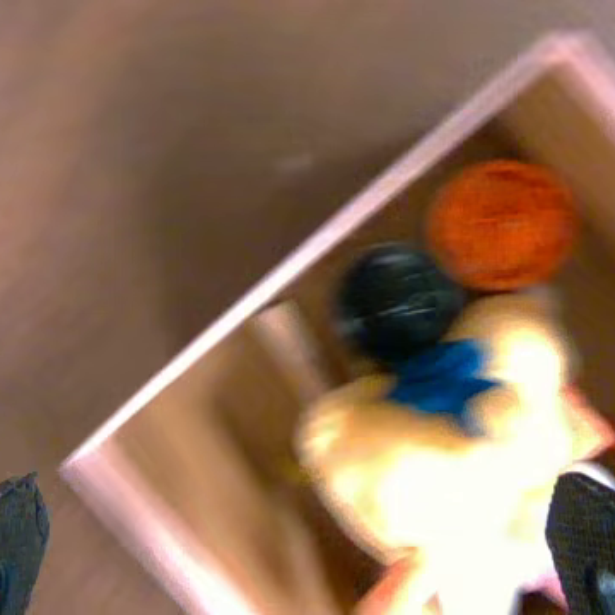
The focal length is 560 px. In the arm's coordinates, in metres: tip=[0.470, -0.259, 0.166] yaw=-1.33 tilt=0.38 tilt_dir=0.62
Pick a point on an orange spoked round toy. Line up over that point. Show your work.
Orange spoked round toy: pixel (501, 219)
Spot straight below the gripper: (349, 350)
Error right in the image ≈ 0.063 m
Error up in the image ≈ 0.058 m
Image right, in the arm's axes = (cos(yaw), sin(yaw)) = (cos(-1.33), sin(-1.33)) = (0.238, -0.971)
Image up, in the arm's axes = (-sin(yaw), cos(yaw)) = (0.971, 0.238)
Move = error right × image right + error up × image up = 0.063 × (0.238, -0.971) + 0.058 × (0.971, 0.238) = (0.071, -0.047) m
New position = tip + move = (0.470, -0.259) + (0.071, -0.047) = (0.541, -0.306) m
Distance to move = √(0.071² + (-0.047)²) = 0.085 m
Lined up already (within 0.02 m)? 0.085 ≥ 0.02, so no
